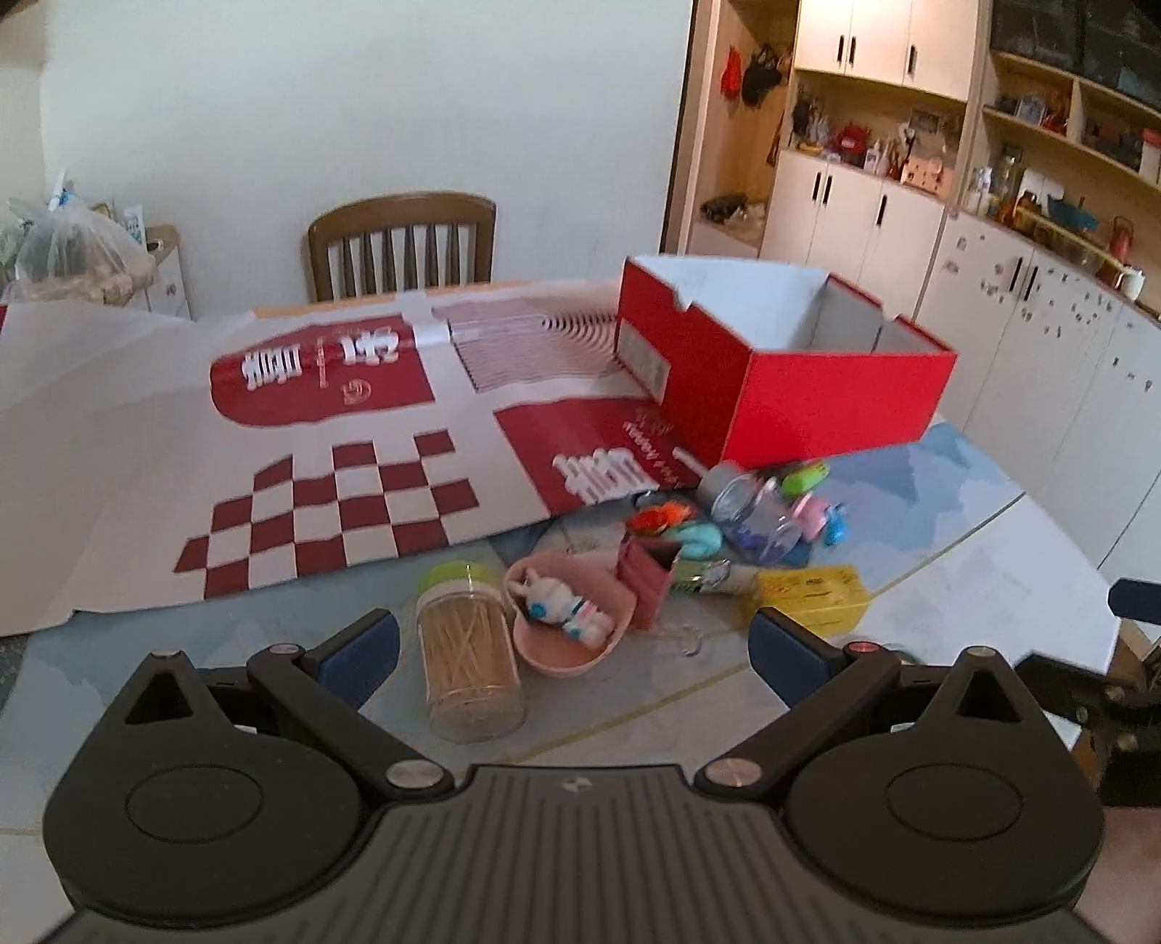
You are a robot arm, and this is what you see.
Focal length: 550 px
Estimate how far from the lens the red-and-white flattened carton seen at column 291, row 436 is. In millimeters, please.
That's 400 millimeters.

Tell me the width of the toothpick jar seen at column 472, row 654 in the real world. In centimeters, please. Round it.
Maybe 4 centimeters.

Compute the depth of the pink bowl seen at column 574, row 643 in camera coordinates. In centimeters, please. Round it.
27 centimeters from the camera.

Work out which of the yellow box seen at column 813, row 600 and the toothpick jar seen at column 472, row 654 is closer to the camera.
The nearer one is the toothpick jar.

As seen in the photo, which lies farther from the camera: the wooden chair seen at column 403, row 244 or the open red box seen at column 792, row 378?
The wooden chair is further away.

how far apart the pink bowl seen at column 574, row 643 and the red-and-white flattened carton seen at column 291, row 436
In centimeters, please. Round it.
Approximately 29 centimeters.

